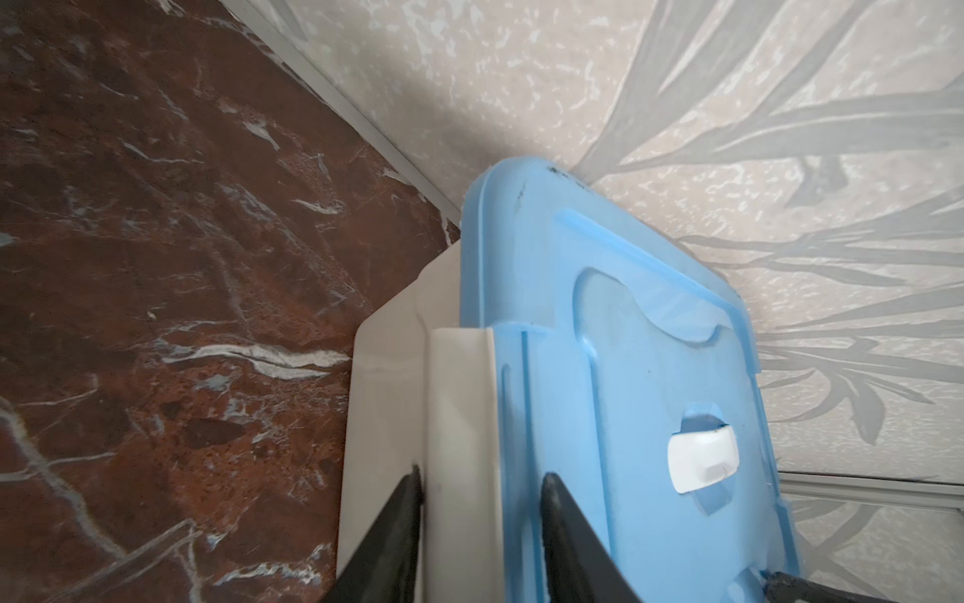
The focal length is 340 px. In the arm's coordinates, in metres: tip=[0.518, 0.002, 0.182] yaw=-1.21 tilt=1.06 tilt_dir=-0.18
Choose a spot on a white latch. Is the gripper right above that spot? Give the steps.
White latch: at (458, 417)
Spot straight below the gripper: (477, 496)
Gap right in the picture ≈ -0.010 m
Gap up in the picture ≈ 0.019 m
Picture right, in the arm's axes = (cos(yaw), sin(yaw)) = (cos(-1.21), sin(-1.21)) = (0.353, -0.936)
Picture up, in the arm's axes = (-sin(yaw), cos(yaw)) = (0.936, 0.353)
Move = gap right × picture right + gap up × picture up = -0.010 × (0.353, -0.936) + 0.019 × (0.936, 0.353) = (0.014, 0.016) m
New position = tip + move = (0.518, 0.002) + (0.014, 0.016) = (0.532, 0.018) m
Distance to move = √(0.014² + 0.016²) = 0.021 m
Lined up (within 0.02 m)? 0.021 ≥ 0.02, so no
